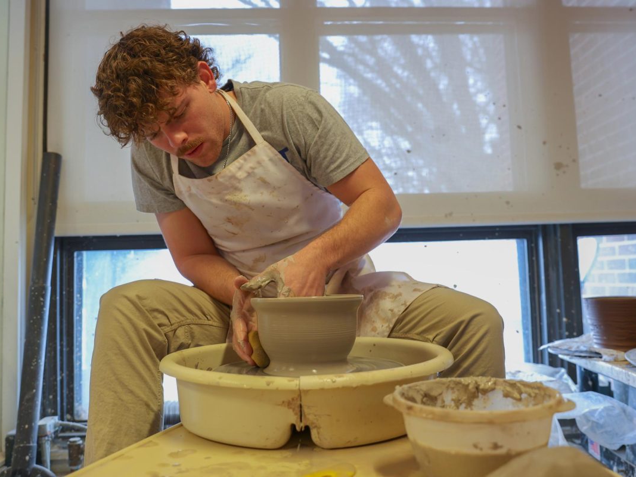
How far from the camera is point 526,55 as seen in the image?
221cm

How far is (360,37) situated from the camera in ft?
7.13

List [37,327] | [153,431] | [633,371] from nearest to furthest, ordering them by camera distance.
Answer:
[153,431] → [633,371] → [37,327]

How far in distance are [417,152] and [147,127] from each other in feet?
4.13

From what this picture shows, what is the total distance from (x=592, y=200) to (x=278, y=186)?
59.0 inches

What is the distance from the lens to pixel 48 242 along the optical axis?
195 cm

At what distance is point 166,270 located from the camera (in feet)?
7.38

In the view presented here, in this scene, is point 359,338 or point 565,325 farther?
point 565,325

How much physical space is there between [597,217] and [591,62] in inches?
25.5

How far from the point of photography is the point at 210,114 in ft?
4.02

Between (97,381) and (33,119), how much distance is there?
1467mm

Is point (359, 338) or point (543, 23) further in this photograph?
point (543, 23)

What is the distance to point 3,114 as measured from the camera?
198 centimetres

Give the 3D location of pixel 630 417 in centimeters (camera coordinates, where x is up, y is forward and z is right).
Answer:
(-52, 156, 91)

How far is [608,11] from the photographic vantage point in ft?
7.43

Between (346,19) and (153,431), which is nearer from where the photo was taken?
(153,431)

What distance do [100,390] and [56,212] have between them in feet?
3.99

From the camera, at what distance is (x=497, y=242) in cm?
234

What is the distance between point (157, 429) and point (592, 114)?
6.75 ft

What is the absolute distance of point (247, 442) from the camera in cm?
84

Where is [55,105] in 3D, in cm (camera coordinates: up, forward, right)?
(54, 210, -106)

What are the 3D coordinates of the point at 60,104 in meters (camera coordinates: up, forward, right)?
(0.54, 2.10, -1.04)

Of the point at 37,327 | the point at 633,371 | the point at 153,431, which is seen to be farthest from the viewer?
the point at 37,327
